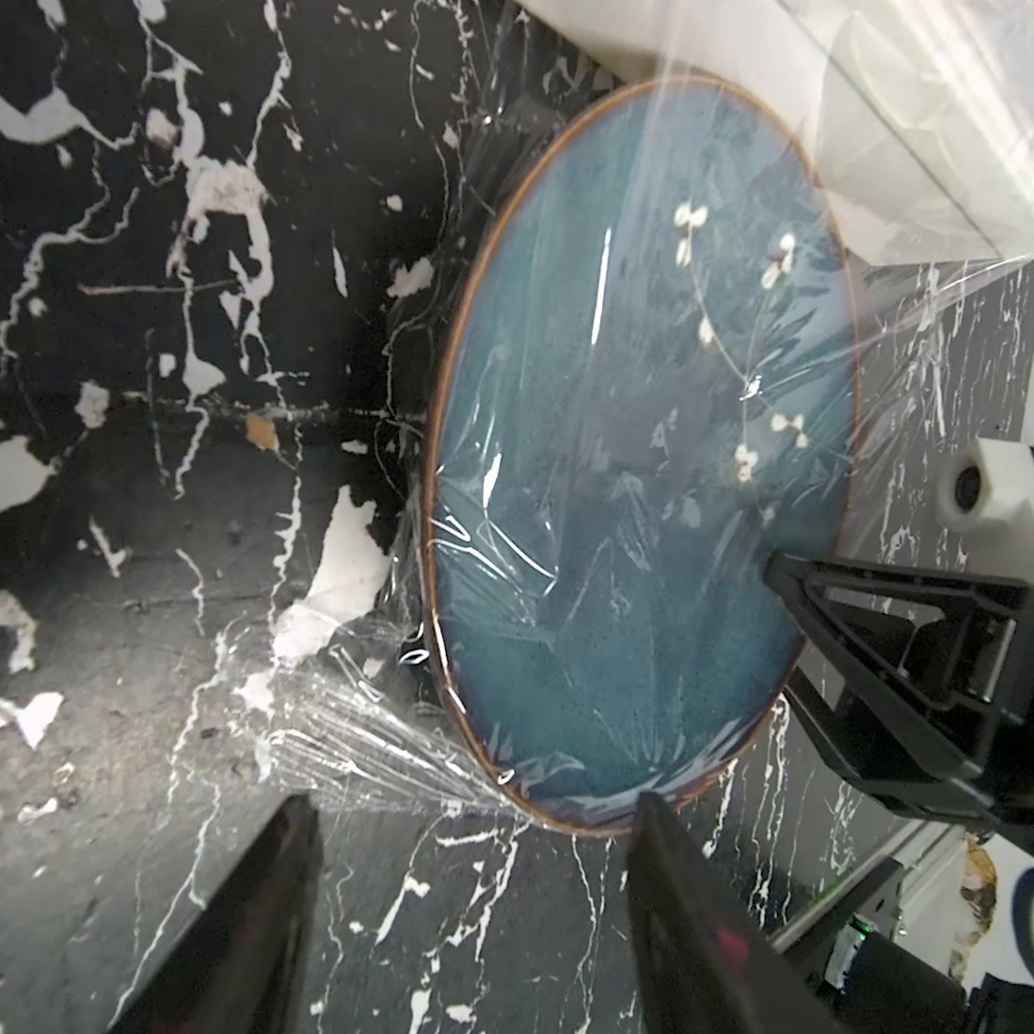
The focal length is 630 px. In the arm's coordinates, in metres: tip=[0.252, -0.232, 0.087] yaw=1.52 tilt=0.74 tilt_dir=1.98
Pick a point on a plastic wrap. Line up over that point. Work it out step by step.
Plastic wrap: pixel (669, 375)
Where the gripper would land: (281, 654)
Gap right in the picture: about 0.119 m
Gap up in the picture: about 0.061 m
Picture right, in the arm's axes = (cos(yaw), sin(yaw)) = (cos(1.52), sin(1.52)) = (0.051, 0.999)
Picture up, in the arm's axes = (-sin(yaw), cos(yaw)) = (-0.999, 0.051)
Move = gap right * picture right + gap up * picture up = 0.119 * (0.051, 0.999) + 0.061 * (-0.999, 0.051) = (-0.055, 0.122) m
New position = tip + move = (0.252, -0.232) + (-0.055, 0.122) = (0.197, -0.110) m
Distance to move = sqrt((-0.055)^2 + 0.122^2) = 0.134 m
Already lined up (within 0.02 m)? 0.134 >= 0.02, so no
